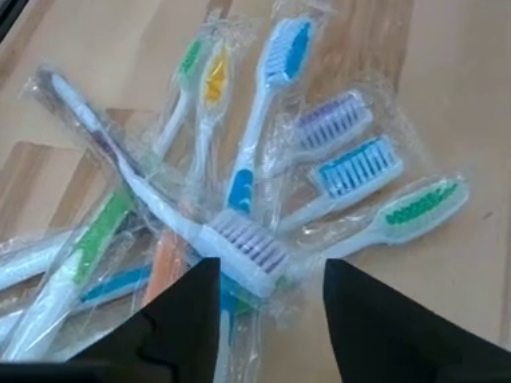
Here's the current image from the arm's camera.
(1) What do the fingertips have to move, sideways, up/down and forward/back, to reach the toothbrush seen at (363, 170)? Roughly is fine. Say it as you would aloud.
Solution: Right by thirty-five millimetres, up by twelve millimetres and forward by fifty-two millimetres.
